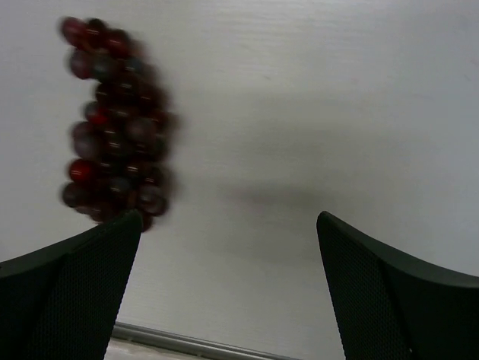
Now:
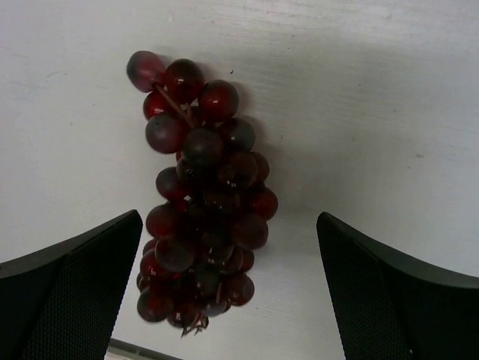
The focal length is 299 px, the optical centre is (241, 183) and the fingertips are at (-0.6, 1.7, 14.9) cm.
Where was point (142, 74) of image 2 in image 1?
[70, 31]
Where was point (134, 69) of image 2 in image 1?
[64, 28]
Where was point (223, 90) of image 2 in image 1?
[120, 35]
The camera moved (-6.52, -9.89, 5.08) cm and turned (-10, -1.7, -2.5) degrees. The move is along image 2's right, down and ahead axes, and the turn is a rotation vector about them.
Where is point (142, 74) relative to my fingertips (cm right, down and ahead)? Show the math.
Same point in image 1: (70, 31)
Lens distortion: small
Corrected for the turn = (70, 31) rotated by (10, 1.7, 2.5) degrees = (71, -47)
Parallax in y = -47 - 74 = -121 px
Pixels from centre = -47 - 183 = -230 px
Depth = (focal length * move down - pixels from centre * move ahead) / parallax = (299 * (-9.89) - (-230) * 5.08) / (-121) = (-2957.11 - (-1168.4)) / (-121) = -1788.71 / (-121) = 14.8 cm
Right of the camera = (x - centre x) * depth / focal length = (142 - 241) * 14.8 / 299 = -4.9 cm
Down from the camera = (y - centre y) * depth / focal length = (74 - 183) * 14.8 / 299 = -5.4 cm
Offset = (right, down, depth) - fingertips = (-4.9, -5.4, 14.8) - (-0.6, 1.7, 14.9) = (-4.3, -7.1, -0.1) cm
Between the fingers? no
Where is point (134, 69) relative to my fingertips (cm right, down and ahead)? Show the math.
Same point in image 1: (64, 28)
Lens distortion: small
Corrected for the turn = (64, 28) rotated by (10, 1.7, 2.5) degrees = (65, -51)
Parallax in y = -51 - 69 = -120 px
Pixels from centre = -51 - 183 = -234 px
Depth = (focal length * move down - pixels from centre * move ahead) / parallax = (299 * (-9.89) - (-234) * 5.08) / (-120) = (-2957.11 - (-1188.72)) / (-120) = -1768.39 / (-120) = 14.7 cm
Right of the camera = (x - centre x) * depth / focal length = (134 - 241) * 14.7 / 299 = -5.3 cm
Down from the camera = (y - centre y) * depth / focal length = (69 - 183) * 14.7 / 299 = -5.6 cm
Offset = (right, down, depth) - fingertips = (-5.3, -5.6, 14.7) - (-0.6, 1.7, 14.9) = (-4.7, -7.3, -0.2) cm
Between the fingers? no
